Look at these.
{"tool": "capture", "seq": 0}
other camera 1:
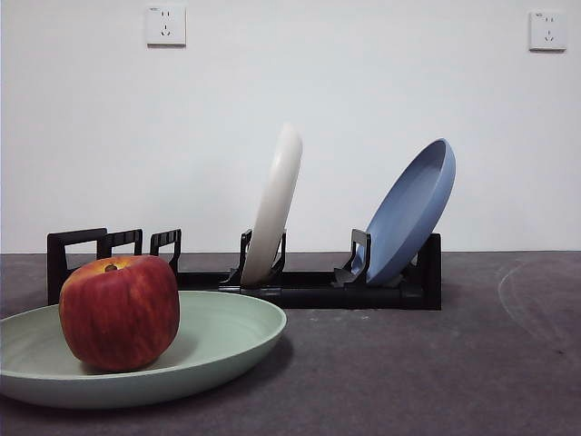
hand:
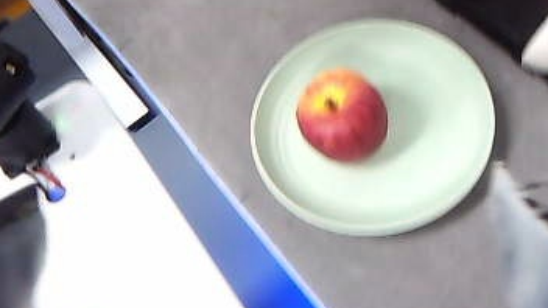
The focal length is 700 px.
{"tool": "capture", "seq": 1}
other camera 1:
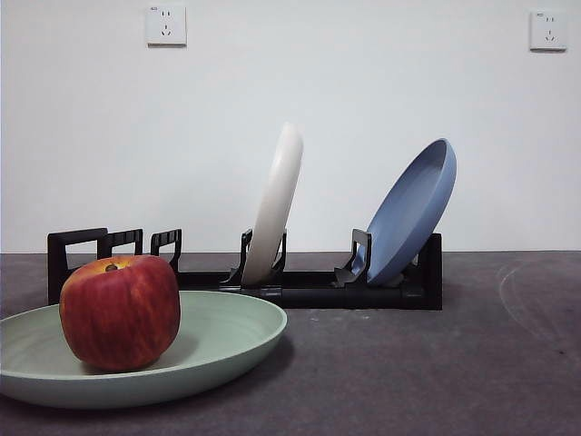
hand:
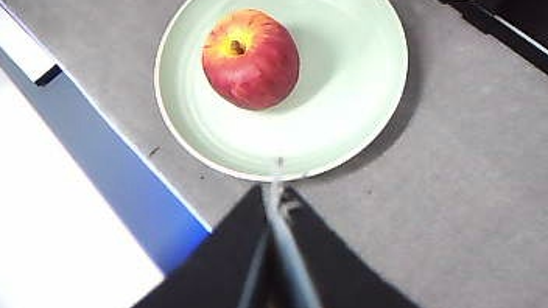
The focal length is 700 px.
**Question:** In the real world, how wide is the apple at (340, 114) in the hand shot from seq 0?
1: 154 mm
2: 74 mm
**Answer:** 2: 74 mm

